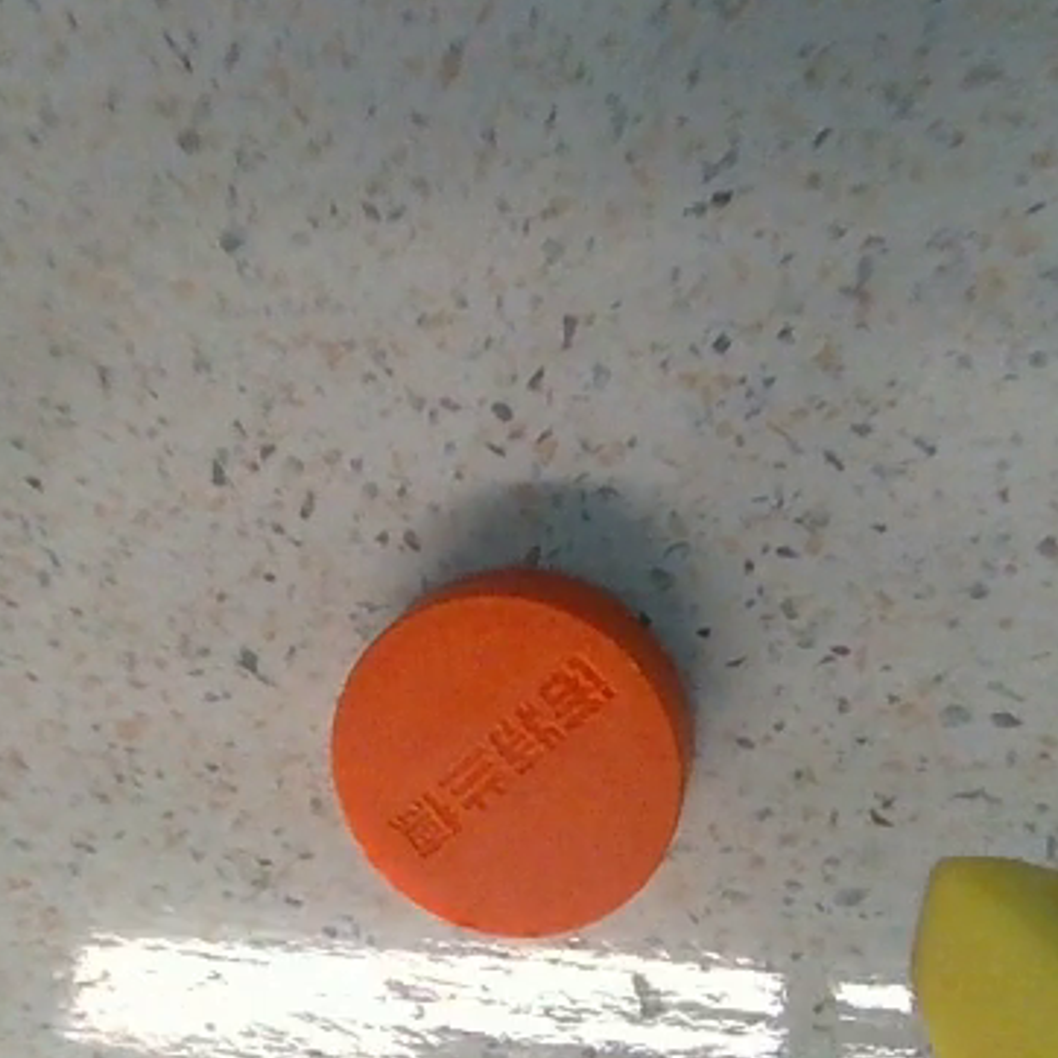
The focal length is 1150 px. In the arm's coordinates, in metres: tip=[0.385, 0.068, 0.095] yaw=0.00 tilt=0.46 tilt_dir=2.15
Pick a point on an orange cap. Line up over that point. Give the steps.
Orange cap: at (510, 737)
Where the gripper would land: (559, 708)
Gap right in the image: about -0.007 m
Gap up in the image: about -0.005 m
Image right, in the arm's axes = (cos(yaw), sin(yaw)) = (cos(0.00), sin(0.00)) = (1.000, 0.000)
Image up, in the arm's axes = (-sin(yaw), cos(yaw)) = (0.000, 1.000)
Move = gap right * image right + gap up * image up = -0.007 * (1.000, 0.000) + (-0.005) * (0.000, 1.000) = (-0.007, -0.005) m
Target = tip + move = (0.385, 0.068) + (-0.007, -0.005) = (0.378, 0.063) m
Length of the move = sqrt((-0.007)^2 + (-0.005)^2) = 0.009 m
Lined up already (within 0.02 m)? 0.009 < 0.02, so yes
